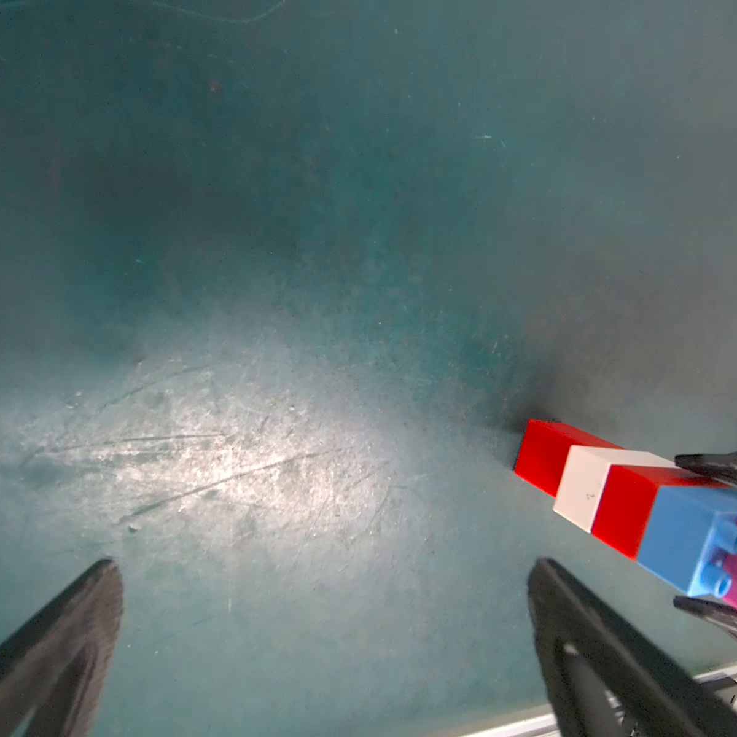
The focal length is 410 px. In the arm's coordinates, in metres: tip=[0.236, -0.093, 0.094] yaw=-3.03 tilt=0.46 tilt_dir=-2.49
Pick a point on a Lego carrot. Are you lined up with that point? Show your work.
Lego carrot: pixel (696, 543)
Spot straight below the gripper: (245, 444)
Error right in the picture ≈ 0.146 m
Error up in the picture ≈ -0.026 m
Picture right, in the arm's axes = (cos(yaw), sin(yaw)) = (cos(-3.03), sin(-3.03)) = (-0.994, -0.111)
Picture up, in the arm's axes = (-sin(yaw), cos(yaw)) = (0.111, -0.994)
Move = error right × picture right + error up × picture up = 0.146 × (-0.994, -0.111) + (-0.026) × (0.111, -0.994) = (-0.148, 0.010) m
New position = tip + move = (0.236, -0.093) + (-0.148, 0.010) = (0.088, -0.083) m
Distance to move = √((-0.148)² + 0.010²) = 0.148 m
Lined up (within 0.02 m)? 0.148 ≥ 0.02, so no
